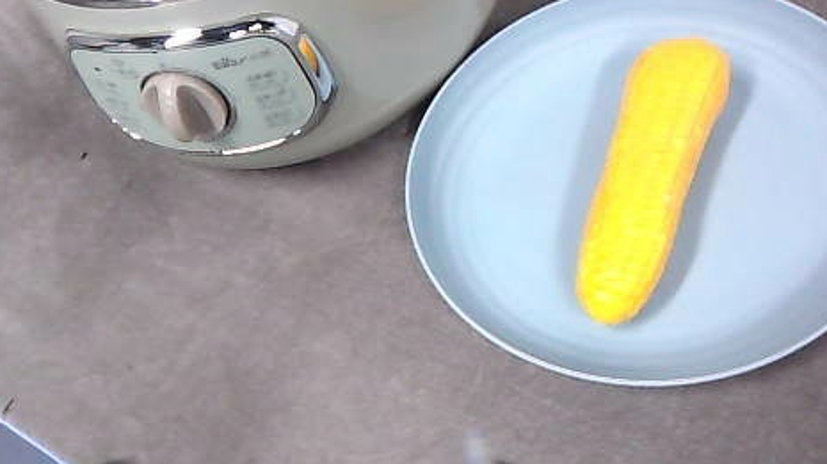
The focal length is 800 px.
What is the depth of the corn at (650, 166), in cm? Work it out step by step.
Real span ≈ 13.2 cm
Edge pixels: (599, 321), (694, 37)
Span in the image = √((694 - 599)² + (321 - 37)²) = 299 px
Distance = focal length × real span / span in the image = 800 × 13.2 / 299 = 35.3 cm
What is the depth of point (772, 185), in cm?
34.4
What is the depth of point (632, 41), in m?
0.388
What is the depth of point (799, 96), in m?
0.354
